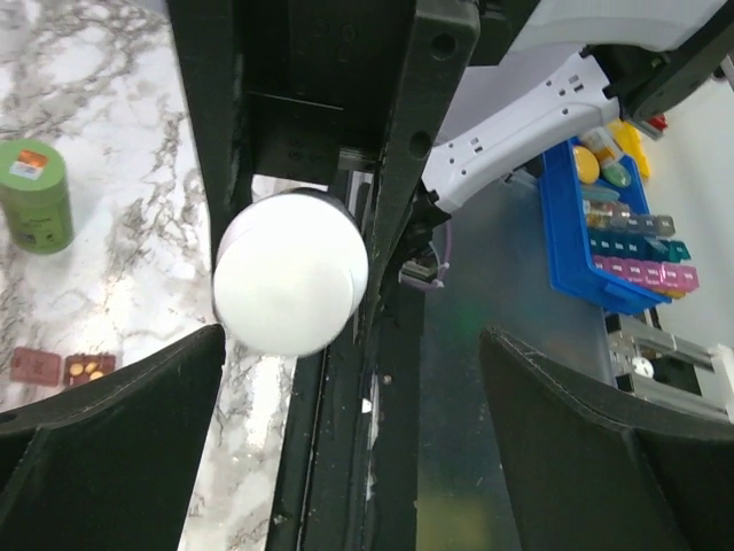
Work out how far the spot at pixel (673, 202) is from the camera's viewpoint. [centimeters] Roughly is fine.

215

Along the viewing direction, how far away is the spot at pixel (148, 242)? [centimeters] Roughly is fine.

48

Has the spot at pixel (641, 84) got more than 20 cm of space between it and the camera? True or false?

true

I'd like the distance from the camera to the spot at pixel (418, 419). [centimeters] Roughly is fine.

54

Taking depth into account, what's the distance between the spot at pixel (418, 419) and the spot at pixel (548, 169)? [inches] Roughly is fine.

23

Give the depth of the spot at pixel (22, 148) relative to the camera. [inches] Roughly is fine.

14

